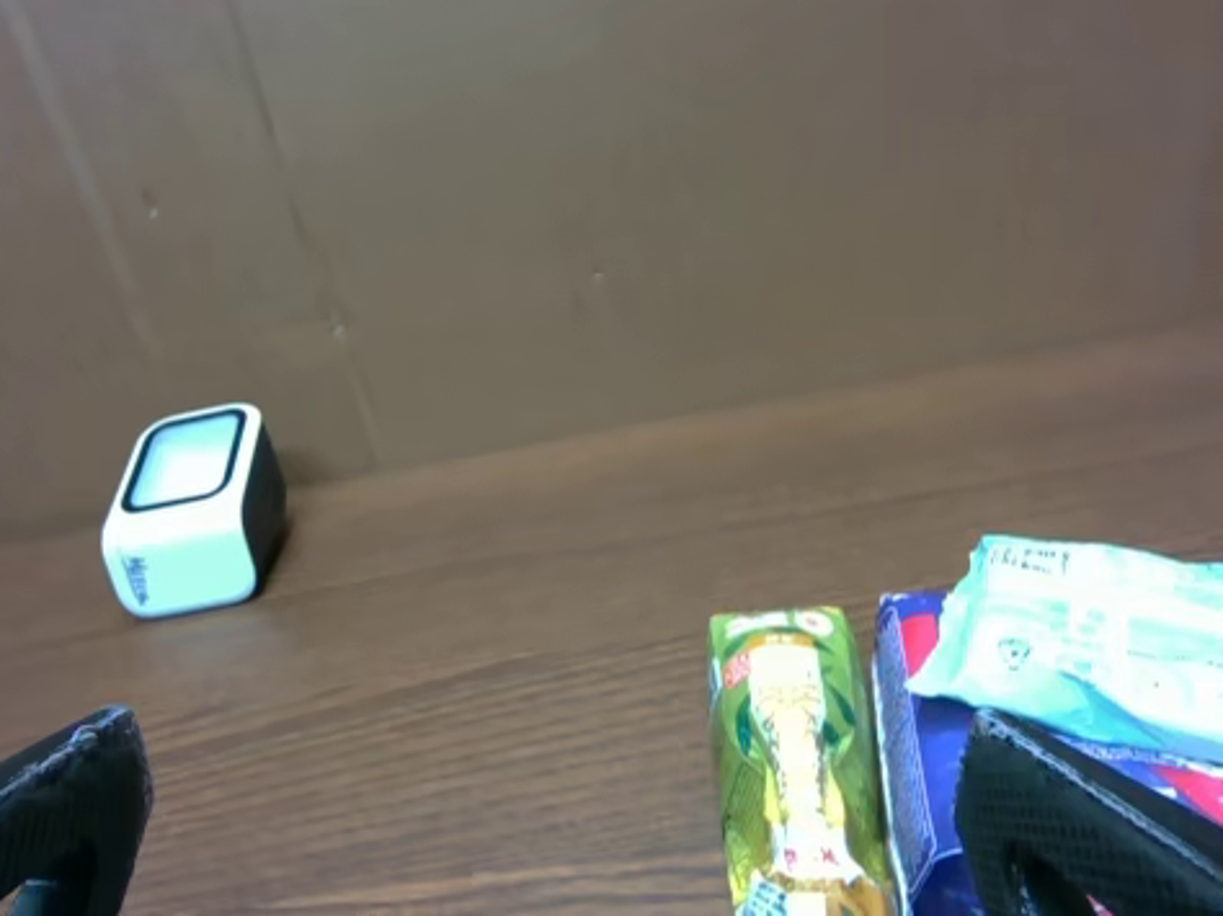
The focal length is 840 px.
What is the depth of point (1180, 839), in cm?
6.4
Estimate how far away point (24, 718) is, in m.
0.447
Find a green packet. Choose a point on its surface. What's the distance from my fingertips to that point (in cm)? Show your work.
Where the fingertips would meet: pixel (545, 755), depth ≈ 9.5 cm
Green packet: pixel (801, 759), depth ≈ 26.4 cm
Forward = object depth − fingertip depth = 26.4 − 9.5 = 16.9 cm
Right of the fingertips ≈ 8.1 cm
Down from the fingertips ≈ 6.4 cm
Distance = √(forward² + right² + down²) = √(16.9² + 8.1² + 6.4²) = 19.8 cm
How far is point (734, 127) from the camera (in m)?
0.557
